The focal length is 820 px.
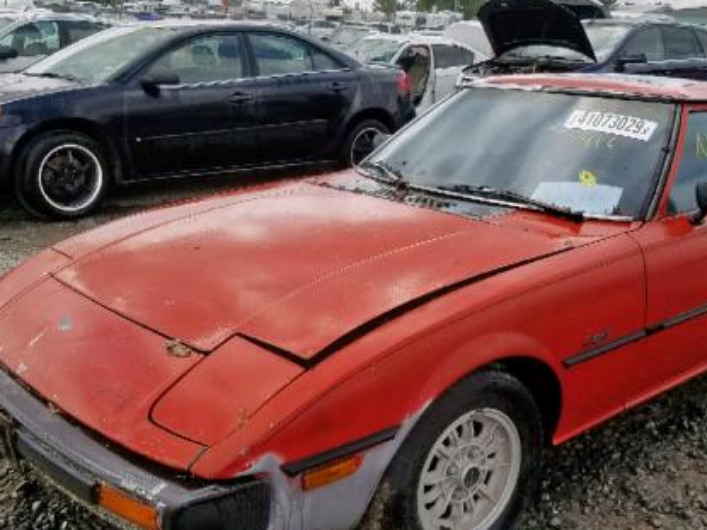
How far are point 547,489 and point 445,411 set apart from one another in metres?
0.92

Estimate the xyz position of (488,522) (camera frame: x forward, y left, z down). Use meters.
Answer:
(2.53, -0.42, 0.80)

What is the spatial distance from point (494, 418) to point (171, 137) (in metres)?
4.70

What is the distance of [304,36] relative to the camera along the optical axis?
290 inches

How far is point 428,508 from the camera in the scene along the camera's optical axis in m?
2.38

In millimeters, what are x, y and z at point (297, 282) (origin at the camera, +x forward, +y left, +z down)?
(2407, 162, 49)

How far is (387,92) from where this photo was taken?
25.2ft

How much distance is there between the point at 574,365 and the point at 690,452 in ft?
3.29

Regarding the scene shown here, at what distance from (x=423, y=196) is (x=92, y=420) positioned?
152cm

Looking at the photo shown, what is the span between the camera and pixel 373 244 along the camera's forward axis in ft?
8.65

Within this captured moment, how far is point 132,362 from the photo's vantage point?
221cm

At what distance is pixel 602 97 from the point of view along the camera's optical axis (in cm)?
326

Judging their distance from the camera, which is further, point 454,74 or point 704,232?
point 454,74

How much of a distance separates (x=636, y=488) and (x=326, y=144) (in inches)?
197

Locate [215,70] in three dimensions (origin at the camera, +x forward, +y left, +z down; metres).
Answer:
(6.78, 1.12, -1.59)

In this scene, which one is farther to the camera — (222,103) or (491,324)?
(222,103)

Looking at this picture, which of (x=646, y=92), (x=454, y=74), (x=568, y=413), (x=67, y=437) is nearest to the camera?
(x=67, y=437)

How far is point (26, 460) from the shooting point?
2234 mm

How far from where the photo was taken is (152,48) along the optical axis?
6.58m

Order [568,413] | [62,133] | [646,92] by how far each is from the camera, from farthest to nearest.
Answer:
[62,133] > [646,92] > [568,413]

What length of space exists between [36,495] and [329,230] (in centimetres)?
130

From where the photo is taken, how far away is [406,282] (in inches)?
93.1

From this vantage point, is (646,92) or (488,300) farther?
(646,92)
